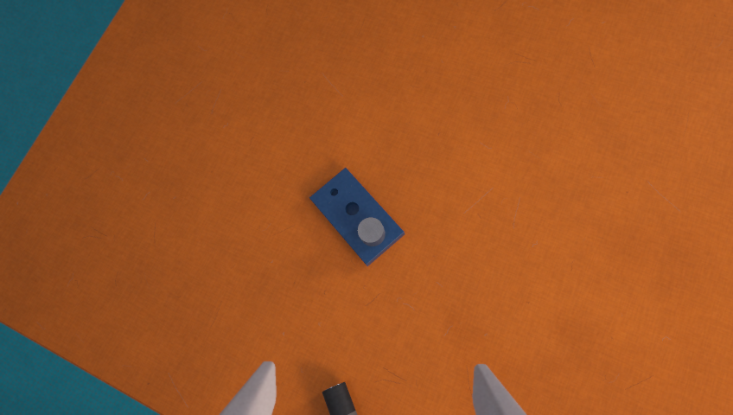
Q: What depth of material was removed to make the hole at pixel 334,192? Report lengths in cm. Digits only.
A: 0.5
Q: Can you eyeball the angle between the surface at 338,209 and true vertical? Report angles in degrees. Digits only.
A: 90
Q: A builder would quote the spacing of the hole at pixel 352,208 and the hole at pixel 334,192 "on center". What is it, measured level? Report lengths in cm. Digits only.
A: 2.1
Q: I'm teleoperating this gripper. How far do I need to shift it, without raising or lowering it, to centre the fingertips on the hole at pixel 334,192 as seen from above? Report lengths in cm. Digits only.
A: 14.5
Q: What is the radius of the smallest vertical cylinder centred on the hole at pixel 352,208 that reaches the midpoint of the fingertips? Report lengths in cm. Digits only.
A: 12.6
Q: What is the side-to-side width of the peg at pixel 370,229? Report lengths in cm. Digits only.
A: 2.0
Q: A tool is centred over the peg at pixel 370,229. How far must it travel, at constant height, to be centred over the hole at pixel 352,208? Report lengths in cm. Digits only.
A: 2.8
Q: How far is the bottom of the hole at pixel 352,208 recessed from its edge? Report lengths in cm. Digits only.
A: 0.6
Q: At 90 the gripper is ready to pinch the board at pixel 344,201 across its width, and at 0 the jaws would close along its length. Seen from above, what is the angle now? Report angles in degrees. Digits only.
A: 49
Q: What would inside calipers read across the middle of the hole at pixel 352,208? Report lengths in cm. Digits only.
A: 1.1
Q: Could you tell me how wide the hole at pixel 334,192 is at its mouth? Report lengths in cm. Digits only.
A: 0.7
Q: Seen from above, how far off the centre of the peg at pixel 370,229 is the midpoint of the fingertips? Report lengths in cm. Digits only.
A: 10.0
